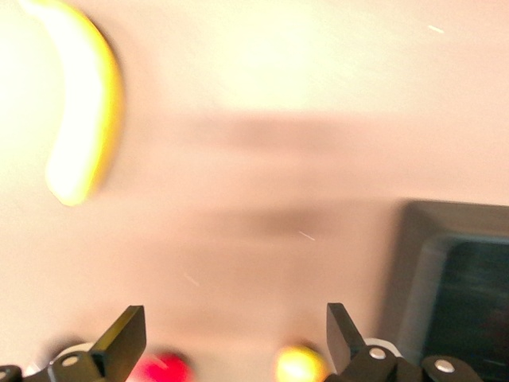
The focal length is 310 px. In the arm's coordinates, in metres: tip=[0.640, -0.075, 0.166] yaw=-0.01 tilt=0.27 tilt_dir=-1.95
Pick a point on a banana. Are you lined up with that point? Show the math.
Banana: pixel (82, 153)
Going straight down, the gripper lands at: (263, 198)
Offset right in the image ~ -0.181 m
Offset up in the image ~ 0.052 m
Image right, in the arm's axes = (cos(yaw), sin(yaw)) = (cos(-0.01), sin(-0.01)) = (1.000, -0.010)
Image up, in the arm's axes = (-sin(yaw), cos(yaw)) = (0.010, 1.000)
Move = offset right * image right + offset up * image up = -0.181 * (1.000, -0.010) + 0.052 * (0.010, 1.000) = (-0.180, 0.054) m
Target = tip + move = (0.640, -0.075) + (-0.180, 0.054) = (0.460, -0.021) m
Distance to move = sqrt((-0.180)**2 + 0.054**2) = 0.188 m
Lined up (within 0.02 m)? 0.188 >= 0.02, so no
